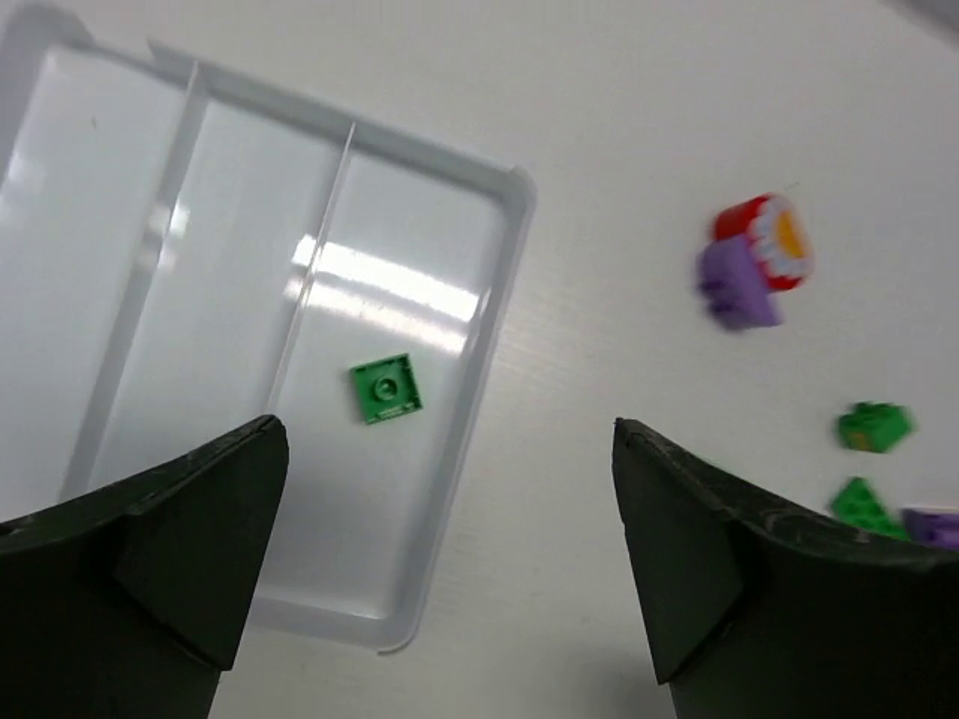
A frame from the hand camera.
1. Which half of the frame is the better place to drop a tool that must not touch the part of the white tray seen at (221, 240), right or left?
Right
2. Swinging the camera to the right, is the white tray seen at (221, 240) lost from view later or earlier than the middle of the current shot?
Earlier
